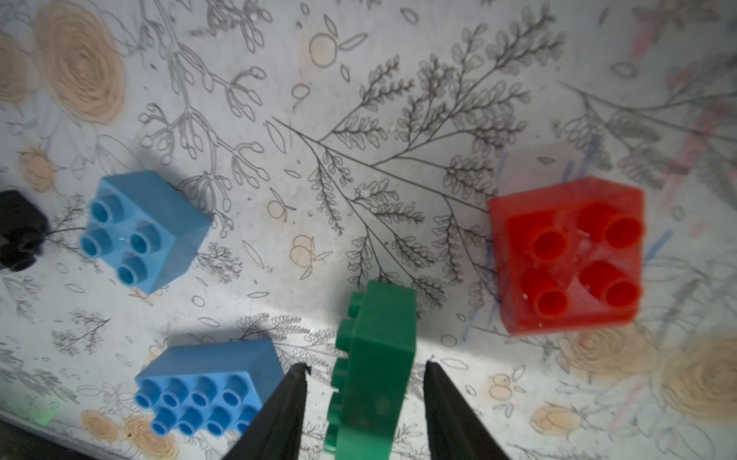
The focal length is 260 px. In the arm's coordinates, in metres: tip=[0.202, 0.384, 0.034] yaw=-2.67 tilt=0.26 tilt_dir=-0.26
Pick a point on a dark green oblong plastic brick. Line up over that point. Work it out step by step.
Dark green oblong plastic brick: pixel (377, 332)
Where the gripper would land: (366, 377)
Offset right in the image ≈ 0.005 m
Offset up in the image ≈ 0.025 m
Image right, in the arm's axes = (cos(yaw), sin(yaw)) = (cos(-2.67), sin(-2.67)) = (-0.891, -0.454)
Image up, in the arm's axes = (-sin(yaw), cos(yaw)) = (0.454, -0.891)
Move = offset right × image right + offset up × image up = 0.005 × (-0.891, -0.454) + 0.025 × (0.454, -0.891) = (0.007, -0.025) m
Target = tip + move = (0.202, 0.384) + (0.007, -0.025) = (0.209, 0.359) m
Distance to move = √(0.007² + (-0.025)²) = 0.026 m
Lined up already (within 0.02 m)? 0.026 ≥ 0.02, so no
